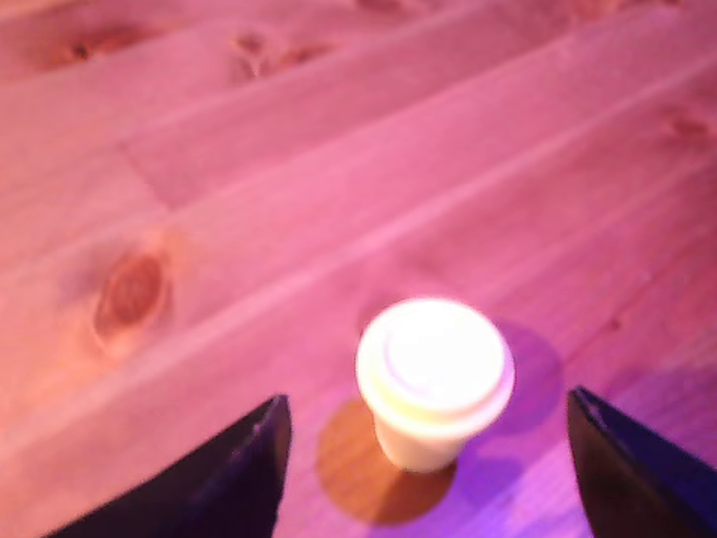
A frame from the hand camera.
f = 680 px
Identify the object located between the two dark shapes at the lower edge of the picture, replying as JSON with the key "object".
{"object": "small white tapered cup-like item with a wide rim"}
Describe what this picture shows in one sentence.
A small white tapered object with a wider rim sits on a wooden plank surface under pink and purple light, with two dark gripper fingers at the bottom of the view.
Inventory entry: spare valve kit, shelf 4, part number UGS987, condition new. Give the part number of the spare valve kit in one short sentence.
The part number is UGS987.
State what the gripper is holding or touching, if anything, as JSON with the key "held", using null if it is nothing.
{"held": null}
Need to know the nearer one: the spot at (270, 350) or the small off-white tapered coffee capsule @ (433, 379).
The small off-white tapered coffee capsule @ (433, 379).
